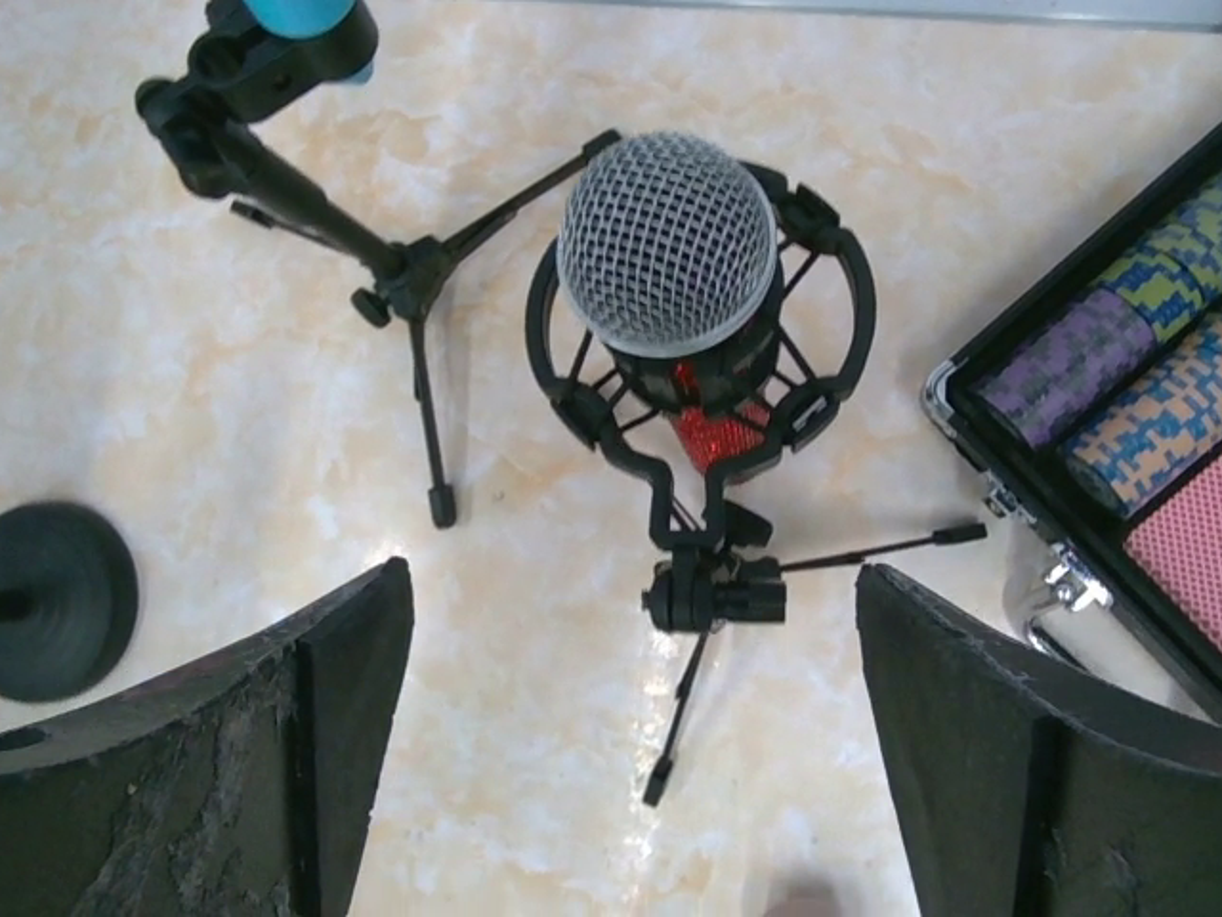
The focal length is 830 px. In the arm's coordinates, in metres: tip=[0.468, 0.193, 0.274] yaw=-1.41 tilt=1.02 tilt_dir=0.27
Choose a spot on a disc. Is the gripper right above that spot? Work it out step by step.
Disc: pixel (42, 598)
Spot straight below the gripper: (676, 580)
Gap right in the image ≈ -0.366 m
Gap up in the image ≈ -0.010 m
Image right, in the arm's axes = (cos(yaw), sin(yaw)) = (cos(-1.41), sin(-1.41)) = (0.160, -0.987)
Image up, in the arm's axes = (-sin(yaw), cos(yaw)) = (0.987, 0.160)
Move = gap right × image right + gap up × image up = -0.366 × (0.160, -0.987) + (-0.010) × (0.987, 0.160) = (-0.068, 0.360) m
Target = tip + move = (0.468, 0.193) + (-0.068, 0.360) = (0.400, 0.553) m
Distance to move = √((-0.068)² + 0.360²) = 0.366 m
Lined up (within 0.02 m)? 0.366 ≥ 0.02, so no
